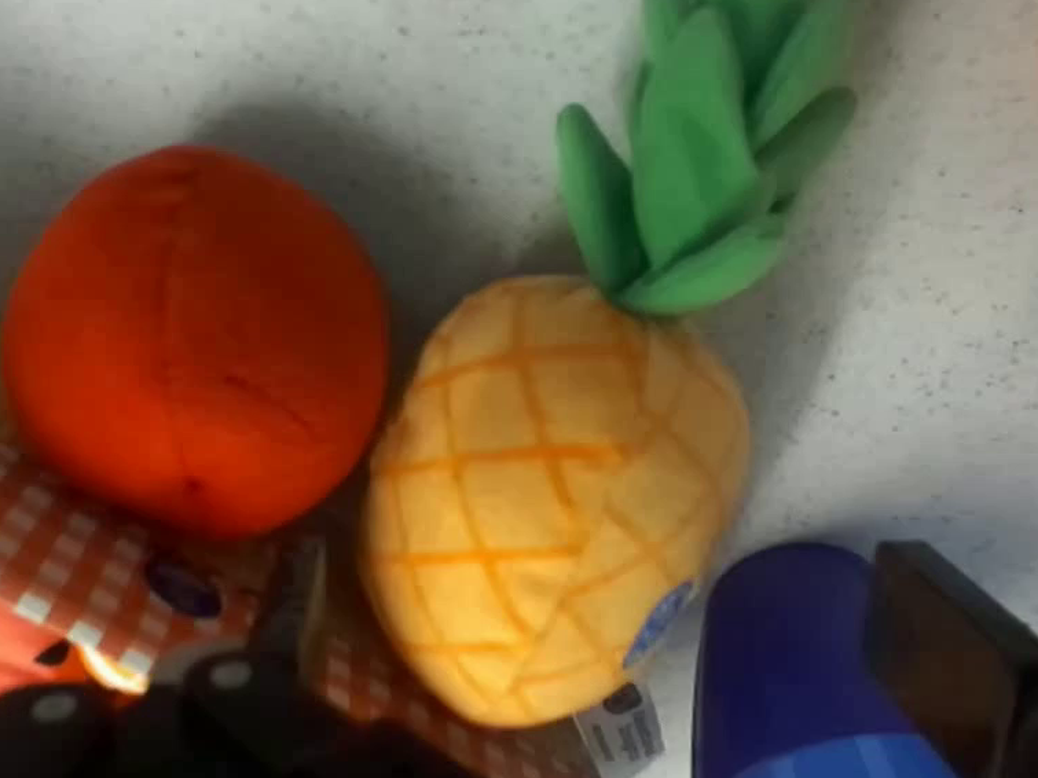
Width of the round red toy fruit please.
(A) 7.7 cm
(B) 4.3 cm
(A) 7.7 cm
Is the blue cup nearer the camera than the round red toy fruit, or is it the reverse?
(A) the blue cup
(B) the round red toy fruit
(B) the round red toy fruit
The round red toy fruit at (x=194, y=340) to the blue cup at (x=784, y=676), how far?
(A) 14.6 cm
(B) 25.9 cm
(A) 14.6 cm
